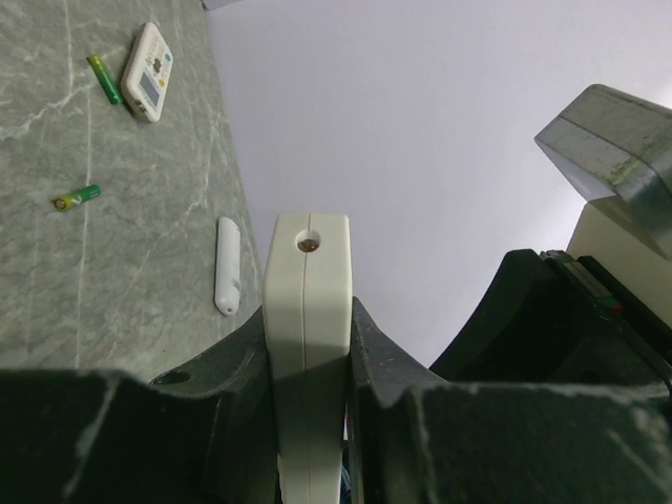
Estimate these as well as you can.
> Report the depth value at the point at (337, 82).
0.752 metres
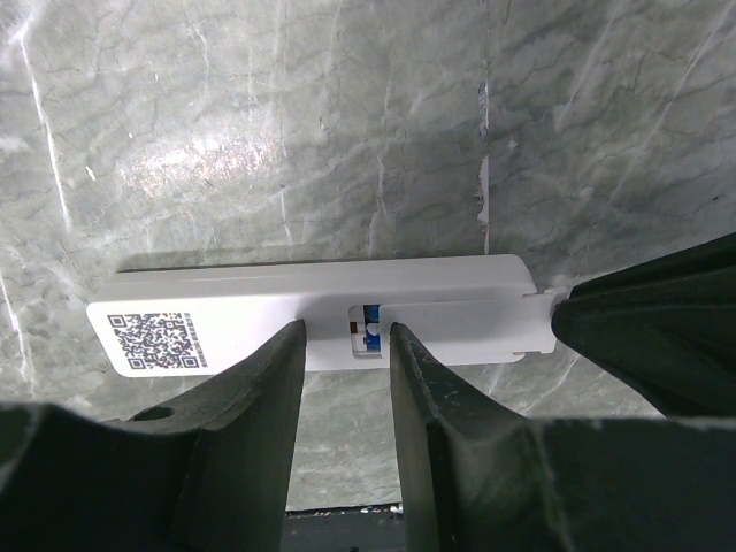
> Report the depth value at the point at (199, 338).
0.153 metres
